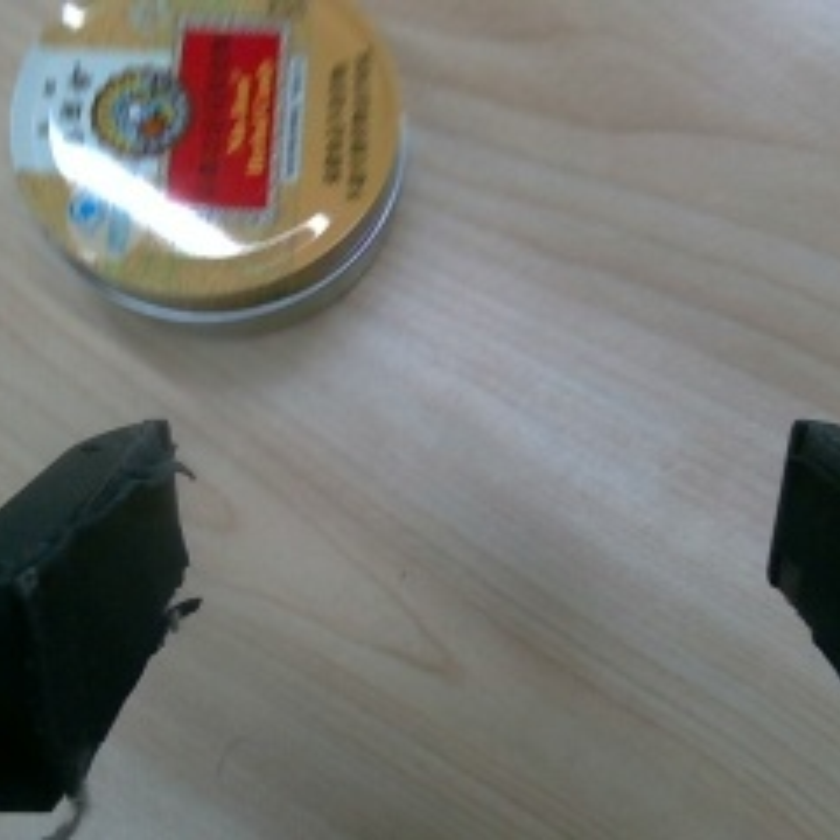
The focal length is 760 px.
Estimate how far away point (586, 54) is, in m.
0.165
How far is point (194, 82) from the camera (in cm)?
13.4
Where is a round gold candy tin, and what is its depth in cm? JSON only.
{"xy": [208, 134], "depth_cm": 13.2}
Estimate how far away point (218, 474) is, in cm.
14.4
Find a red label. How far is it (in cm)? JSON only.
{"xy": [229, 57], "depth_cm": 13.6}
